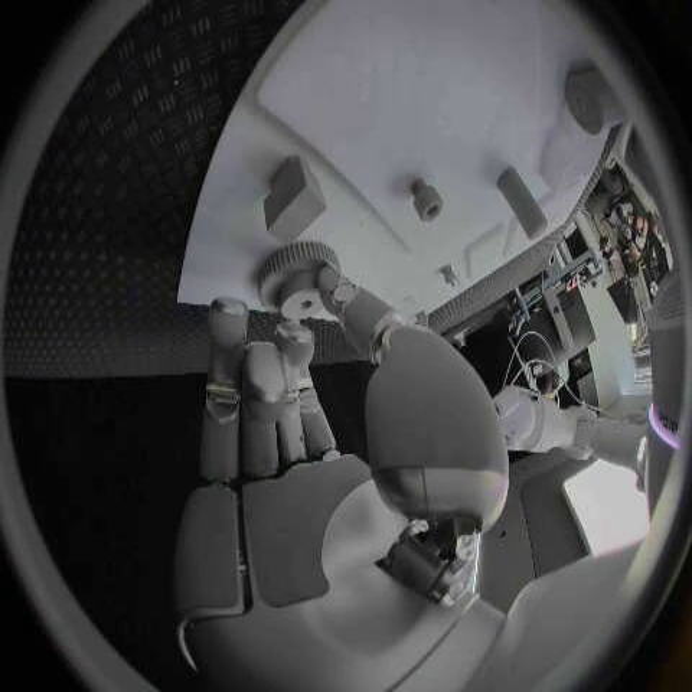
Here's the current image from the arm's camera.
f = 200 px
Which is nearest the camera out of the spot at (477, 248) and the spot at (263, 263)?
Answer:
I'd say the spot at (263, 263).
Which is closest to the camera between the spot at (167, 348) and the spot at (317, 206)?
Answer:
The spot at (317, 206) is closer.
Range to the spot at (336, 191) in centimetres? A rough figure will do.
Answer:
Depth: 9 cm.
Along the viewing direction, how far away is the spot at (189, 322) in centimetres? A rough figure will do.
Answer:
That's 13 cm.
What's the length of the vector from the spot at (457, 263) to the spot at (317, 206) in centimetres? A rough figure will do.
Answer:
I get 21 cm.
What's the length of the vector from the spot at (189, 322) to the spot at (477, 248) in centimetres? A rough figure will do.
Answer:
approx 29 cm
